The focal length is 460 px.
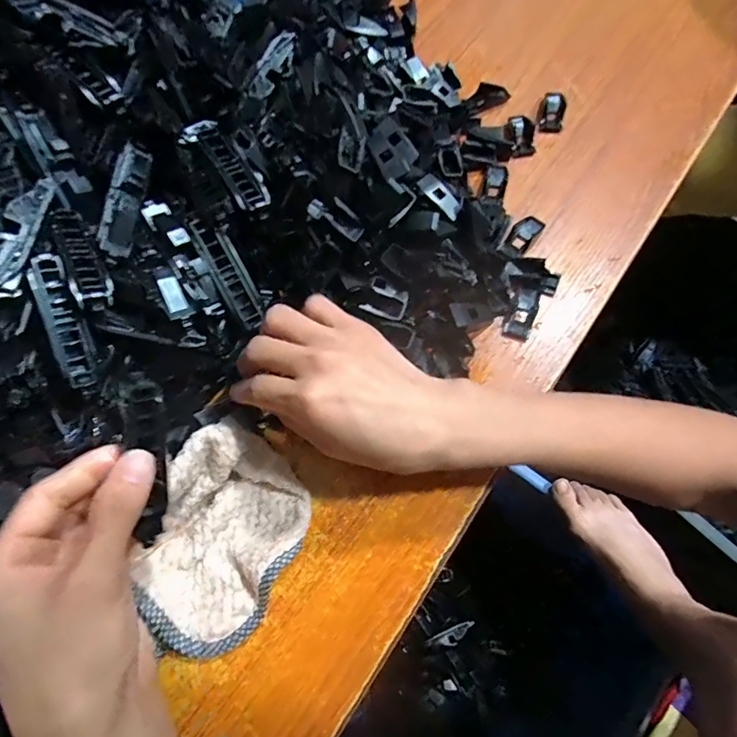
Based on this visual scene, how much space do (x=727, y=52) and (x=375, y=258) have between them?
1.254 ft

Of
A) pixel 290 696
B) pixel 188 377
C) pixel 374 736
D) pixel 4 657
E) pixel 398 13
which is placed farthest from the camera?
pixel 374 736

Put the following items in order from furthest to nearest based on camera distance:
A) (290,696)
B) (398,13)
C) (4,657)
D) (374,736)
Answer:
(374,736) > (398,13) > (290,696) > (4,657)

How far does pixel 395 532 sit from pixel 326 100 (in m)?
0.30

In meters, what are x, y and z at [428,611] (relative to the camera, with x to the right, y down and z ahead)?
(0.095, 0.385, 0.729)

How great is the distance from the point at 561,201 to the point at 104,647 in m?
0.40

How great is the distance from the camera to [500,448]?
9.70 inches

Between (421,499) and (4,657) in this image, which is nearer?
(4,657)

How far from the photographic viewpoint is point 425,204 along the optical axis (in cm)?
32.8

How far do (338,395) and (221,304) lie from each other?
0.12m

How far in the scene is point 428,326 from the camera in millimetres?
323

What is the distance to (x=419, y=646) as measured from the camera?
28.20 inches

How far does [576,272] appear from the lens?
0.34 m

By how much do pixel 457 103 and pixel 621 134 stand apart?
5.69 inches

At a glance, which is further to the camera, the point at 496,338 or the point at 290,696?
the point at 496,338

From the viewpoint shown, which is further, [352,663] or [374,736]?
[374,736]

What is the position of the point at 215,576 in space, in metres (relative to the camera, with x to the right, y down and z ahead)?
(-0.092, 0.126, 0.278)

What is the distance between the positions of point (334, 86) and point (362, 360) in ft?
0.73

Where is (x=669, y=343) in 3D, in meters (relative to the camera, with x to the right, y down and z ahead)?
(0.526, -0.044, 0.803)

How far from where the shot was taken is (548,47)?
1.424ft

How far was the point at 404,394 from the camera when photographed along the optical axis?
235 millimetres

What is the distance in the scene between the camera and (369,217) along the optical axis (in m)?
0.32

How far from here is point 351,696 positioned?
10.11 inches
